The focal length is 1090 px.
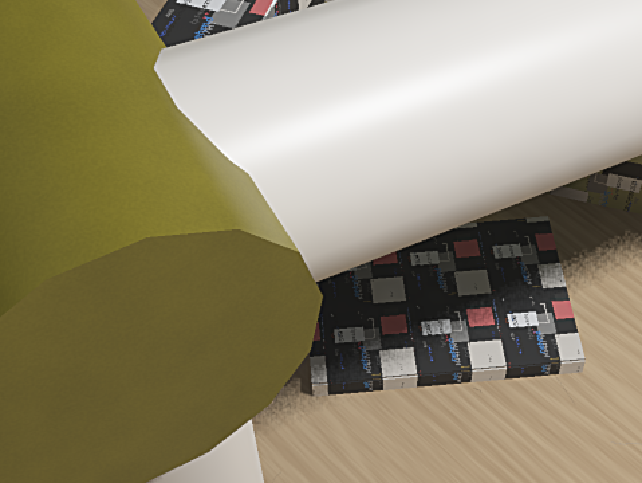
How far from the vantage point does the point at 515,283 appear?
732 mm

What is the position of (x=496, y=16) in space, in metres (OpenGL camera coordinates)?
(0.048, 0.062, -0.301)

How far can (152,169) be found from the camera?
0.794 ft

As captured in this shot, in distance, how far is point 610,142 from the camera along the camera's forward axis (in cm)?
32.2

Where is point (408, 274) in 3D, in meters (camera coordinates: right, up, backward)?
(0.059, -0.022, -0.741)

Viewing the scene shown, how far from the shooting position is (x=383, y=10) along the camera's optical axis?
29.9 centimetres

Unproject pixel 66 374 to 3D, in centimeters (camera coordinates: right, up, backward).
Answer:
(-5.7, -3.0, -24.5)

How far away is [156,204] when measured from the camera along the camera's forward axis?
23.4cm

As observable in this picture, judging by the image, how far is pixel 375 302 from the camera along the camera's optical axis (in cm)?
72.7

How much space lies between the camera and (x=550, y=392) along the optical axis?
69.5cm

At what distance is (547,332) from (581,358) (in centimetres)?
2.8

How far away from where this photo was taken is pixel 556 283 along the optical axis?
73.1cm

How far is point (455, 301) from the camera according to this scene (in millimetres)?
725
